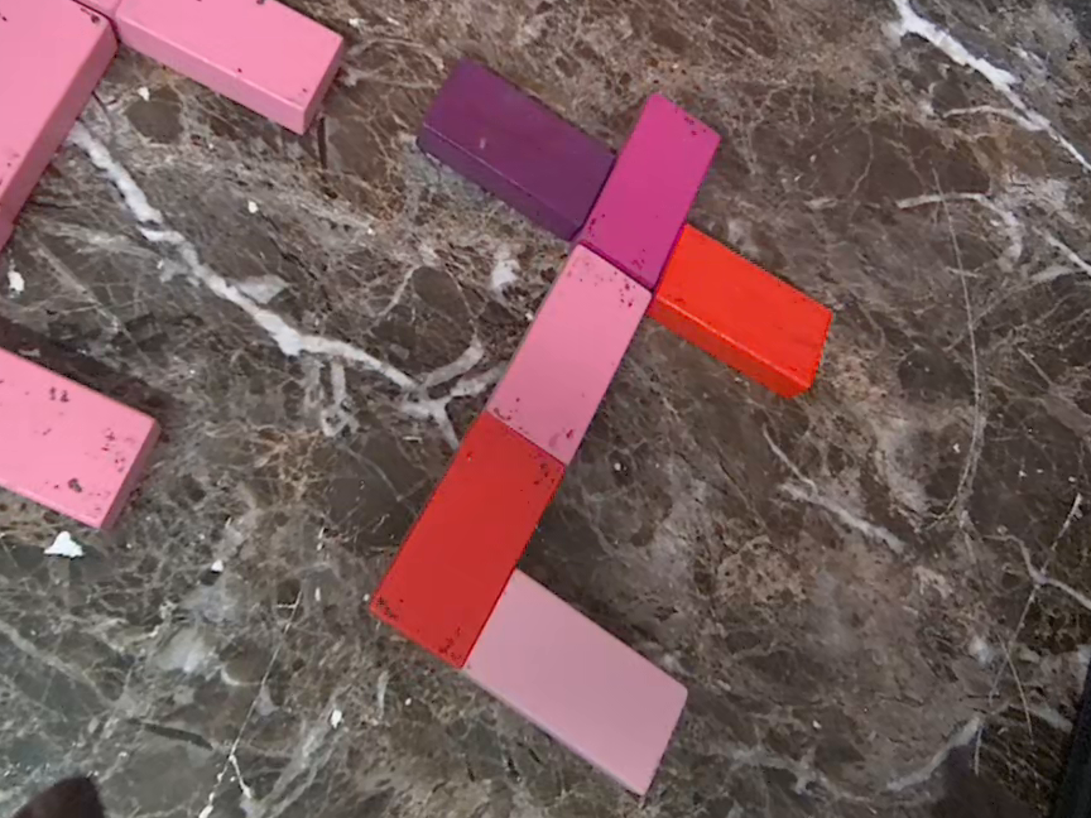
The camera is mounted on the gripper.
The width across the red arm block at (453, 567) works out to 29 mm.
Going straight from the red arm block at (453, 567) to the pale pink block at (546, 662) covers 35 mm.
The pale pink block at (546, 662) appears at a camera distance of 235 mm.
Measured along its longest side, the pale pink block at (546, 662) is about 60 mm.
